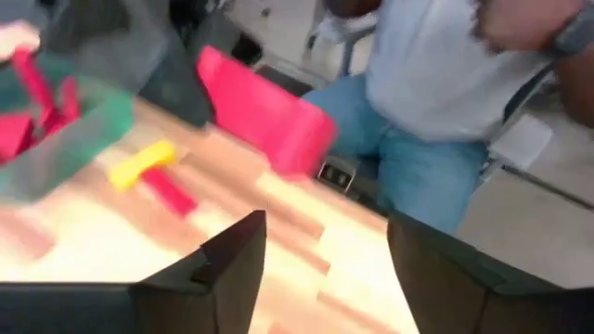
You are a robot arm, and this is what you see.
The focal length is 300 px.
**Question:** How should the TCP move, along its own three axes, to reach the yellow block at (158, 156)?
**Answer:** left: 192 mm, down: 58 mm and forward: 268 mm

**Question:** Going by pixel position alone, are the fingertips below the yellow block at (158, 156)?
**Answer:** yes

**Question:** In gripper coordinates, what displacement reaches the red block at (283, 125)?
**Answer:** left: 17 mm, up: 30 mm and forward: 25 mm

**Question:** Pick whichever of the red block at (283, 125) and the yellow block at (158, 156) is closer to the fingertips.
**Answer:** the red block

